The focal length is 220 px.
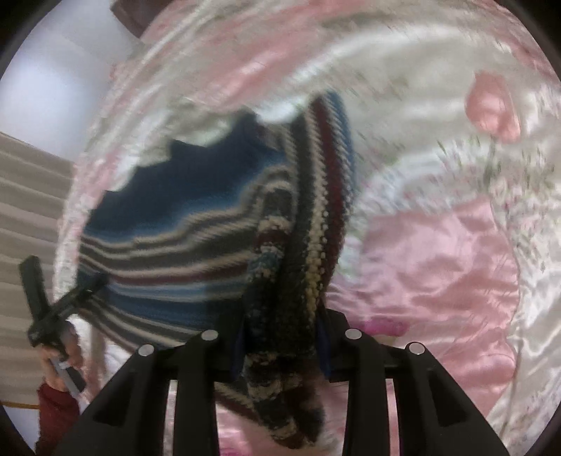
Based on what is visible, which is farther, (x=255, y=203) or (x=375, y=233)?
(x=255, y=203)

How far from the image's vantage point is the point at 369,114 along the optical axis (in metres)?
0.144

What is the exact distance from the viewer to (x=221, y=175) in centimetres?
19.4

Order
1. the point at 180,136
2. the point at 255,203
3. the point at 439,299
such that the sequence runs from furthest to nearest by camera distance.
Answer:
the point at 180,136 → the point at 255,203 → the point at 439,299

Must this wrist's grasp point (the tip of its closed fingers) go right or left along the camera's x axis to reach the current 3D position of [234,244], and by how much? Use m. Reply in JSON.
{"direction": "left", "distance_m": 0.037}

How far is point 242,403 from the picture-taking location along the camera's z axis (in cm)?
12.9

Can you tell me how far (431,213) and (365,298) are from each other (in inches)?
2.70

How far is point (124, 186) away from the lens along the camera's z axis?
316 mm

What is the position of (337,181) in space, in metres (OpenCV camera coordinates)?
(0.034, -0.034, 0.121)

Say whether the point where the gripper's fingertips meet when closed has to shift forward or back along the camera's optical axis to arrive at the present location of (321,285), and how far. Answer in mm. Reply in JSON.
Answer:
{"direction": "back", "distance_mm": 21}

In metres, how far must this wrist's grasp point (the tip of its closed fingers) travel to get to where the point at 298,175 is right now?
0.080

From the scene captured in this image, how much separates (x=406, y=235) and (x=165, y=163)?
1.000ft

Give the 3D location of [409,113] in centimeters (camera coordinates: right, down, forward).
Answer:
(10.1, -9.8, 12.5)

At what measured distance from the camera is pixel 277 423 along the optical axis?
0.281 feet

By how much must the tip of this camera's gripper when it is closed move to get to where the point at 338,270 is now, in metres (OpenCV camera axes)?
(0.038, -0.015, 0.011)

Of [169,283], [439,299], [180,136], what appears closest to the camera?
[439,299]

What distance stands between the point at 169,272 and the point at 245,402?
0.463 feet

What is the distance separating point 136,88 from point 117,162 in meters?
0.342

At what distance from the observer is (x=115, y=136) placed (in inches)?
16.16

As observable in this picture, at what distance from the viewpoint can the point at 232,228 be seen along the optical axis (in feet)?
0.561

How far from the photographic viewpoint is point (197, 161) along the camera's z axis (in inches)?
8.84

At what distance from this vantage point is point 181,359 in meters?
0.060

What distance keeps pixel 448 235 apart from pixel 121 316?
1.230 ft

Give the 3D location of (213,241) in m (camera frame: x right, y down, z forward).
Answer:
(-0.056, 0.003, 0.176)

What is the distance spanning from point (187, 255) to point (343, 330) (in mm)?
158

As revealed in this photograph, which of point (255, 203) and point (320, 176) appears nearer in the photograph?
point (320, 176)

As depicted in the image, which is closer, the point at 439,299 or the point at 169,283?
the point at 439,299
